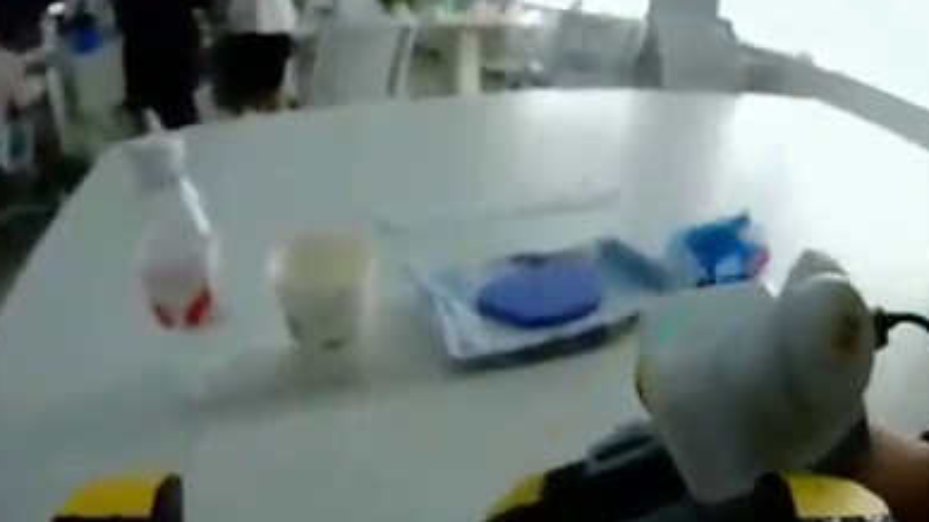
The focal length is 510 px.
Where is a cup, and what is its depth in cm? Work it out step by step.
Pixel: (322, 271)
Edge pixels: (276, 294), (369, 294)
Size in the image = 369 - 276 = 93 px
Real size ≈ 5.8 cm
Distance = focal length × real size / size in the image = 510 × 5.8 / 93 = 31.8 cm
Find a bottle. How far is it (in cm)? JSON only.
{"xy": [178, 243], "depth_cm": 25.4}
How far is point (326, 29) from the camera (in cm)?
143.5
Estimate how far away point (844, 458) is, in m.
0.122
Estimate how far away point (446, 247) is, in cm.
49.4
